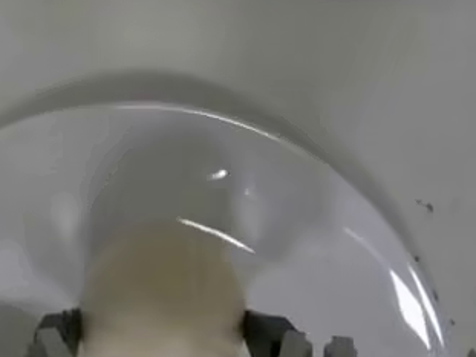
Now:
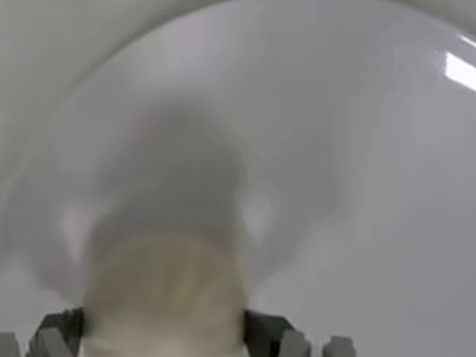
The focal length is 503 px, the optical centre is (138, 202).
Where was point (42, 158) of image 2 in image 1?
out of view
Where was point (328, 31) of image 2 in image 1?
[160, 137]
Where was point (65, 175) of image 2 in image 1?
out of view
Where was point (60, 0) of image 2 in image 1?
out of view
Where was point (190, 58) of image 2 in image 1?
[19, 164]
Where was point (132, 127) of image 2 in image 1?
out of view
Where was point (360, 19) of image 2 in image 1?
[191, 126]
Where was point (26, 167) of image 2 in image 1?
out of view
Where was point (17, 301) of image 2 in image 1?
out of view
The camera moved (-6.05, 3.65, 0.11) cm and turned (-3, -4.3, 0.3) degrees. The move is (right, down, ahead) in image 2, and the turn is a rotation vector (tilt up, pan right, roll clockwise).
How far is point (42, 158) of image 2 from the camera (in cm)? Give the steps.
In image 1: out of view, so can't triangulate
Depth ≈ 22.2 cm
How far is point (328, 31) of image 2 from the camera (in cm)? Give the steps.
In image 1: (160, 137)
Lens distortion: small
Without the rotation = (160, 137) rotated by (3, 4.3, -0.3) degrees = (198, 109)
Parallax in x = 198 - 328 = -130 px
Pixels from centre = 198 - 138 = 60 px
Depth = (focal length × move right - pixels from centre × move ahead) / parallax = (503 × (-6.05) - 60 × 0.11) / (-130) = (-3043.15 - 6.6) / (-130) = -3049.75 / (-130) = 23.5 cm
